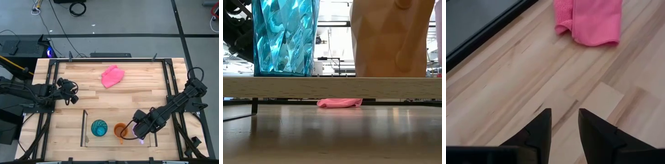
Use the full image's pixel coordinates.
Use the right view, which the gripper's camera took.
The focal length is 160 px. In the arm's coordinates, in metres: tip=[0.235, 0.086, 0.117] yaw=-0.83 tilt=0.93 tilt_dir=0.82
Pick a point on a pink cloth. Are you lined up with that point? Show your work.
Pink cloth: pixel (594, 21)
Going straight down, the gripper lands at: (568, 154)
Error right in the picture ≈ 0.064 m
Error up in the picture ≈ 0.234 m
Picture right, in the arm's axes = (cos(yaw), sin(yaw)) = (cos(-0.83), sin(-0.83)) = (0.675, -0.738)
Picture up, in the arm's axes = (-sin(yaw), cos(yaw)) = (0.738, 0.675)
Move = error right × picture right + error up × picture up = 0.064 × (0.675, -0.738) + 0.234 × (0.738, 0.675) = (0.216, 0.111) m
Target = tip + move = (0.235, 0.086) + (0.216, 0.111) = (0.451, 0.197) m
Distance to move = √(0.216² + 0.111²) = 0.243 m
Lined up (within 0.02 m)? 0.243 ≥ 0.02, so no
